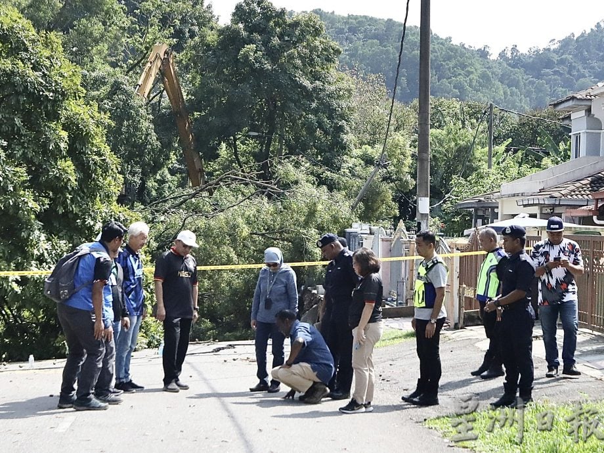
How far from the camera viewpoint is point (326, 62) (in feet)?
213

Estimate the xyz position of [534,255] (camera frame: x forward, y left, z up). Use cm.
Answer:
(1805, -281, -35)

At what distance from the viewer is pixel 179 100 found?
54.6 meters

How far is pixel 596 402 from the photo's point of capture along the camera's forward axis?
48.3ft

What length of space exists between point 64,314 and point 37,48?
13442 millimetres

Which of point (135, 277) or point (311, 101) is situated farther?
point (311, 101)

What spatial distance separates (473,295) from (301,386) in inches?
460

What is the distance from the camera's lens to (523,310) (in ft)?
47.8

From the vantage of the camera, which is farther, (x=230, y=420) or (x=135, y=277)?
(x=135, y=277)

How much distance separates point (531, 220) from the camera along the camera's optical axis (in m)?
32.3

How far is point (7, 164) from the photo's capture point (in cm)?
2558

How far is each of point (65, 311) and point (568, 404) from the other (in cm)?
503

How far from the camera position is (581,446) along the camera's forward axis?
11630mm

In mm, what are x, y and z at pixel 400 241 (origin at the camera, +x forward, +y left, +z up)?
(35099, -2323, -347)

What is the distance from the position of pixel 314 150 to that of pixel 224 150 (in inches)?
298

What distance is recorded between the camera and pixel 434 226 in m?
69.7

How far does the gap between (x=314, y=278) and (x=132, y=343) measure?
24694 mm

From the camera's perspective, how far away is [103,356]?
15.0 meters

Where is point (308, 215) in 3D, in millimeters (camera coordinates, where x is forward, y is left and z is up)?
(42313, -195, 307)

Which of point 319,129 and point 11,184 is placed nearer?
point 11,184

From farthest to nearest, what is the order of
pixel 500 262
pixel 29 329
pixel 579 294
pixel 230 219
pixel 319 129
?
pixel 319 129 > pixel 230 219 > pixel 29 329 > pixel 579 294 > pixel 500 262

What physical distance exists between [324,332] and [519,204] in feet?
90.0

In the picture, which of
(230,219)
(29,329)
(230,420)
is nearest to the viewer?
(230,420)
